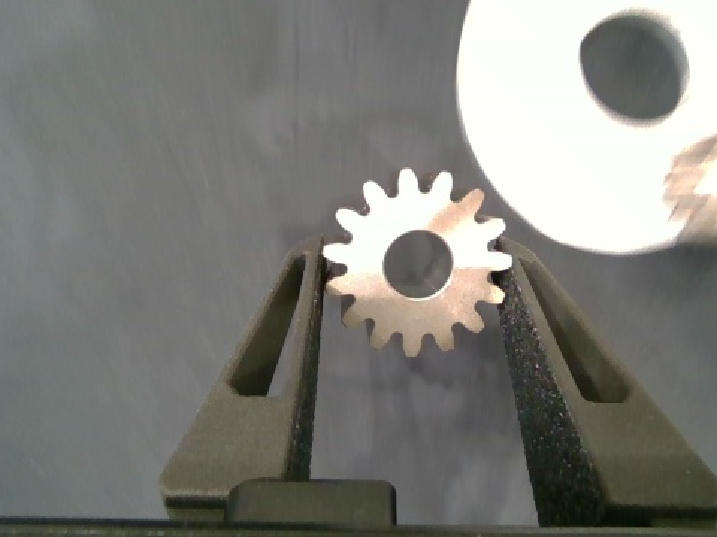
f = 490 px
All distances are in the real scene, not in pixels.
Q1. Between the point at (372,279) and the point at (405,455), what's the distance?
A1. about 0.124 m

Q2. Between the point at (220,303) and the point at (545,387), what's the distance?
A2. about 0.139 m

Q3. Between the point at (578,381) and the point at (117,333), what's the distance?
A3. about 0.169 m

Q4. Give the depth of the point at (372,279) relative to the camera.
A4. about 0.106 m

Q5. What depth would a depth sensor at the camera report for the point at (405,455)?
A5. about 0.203 m

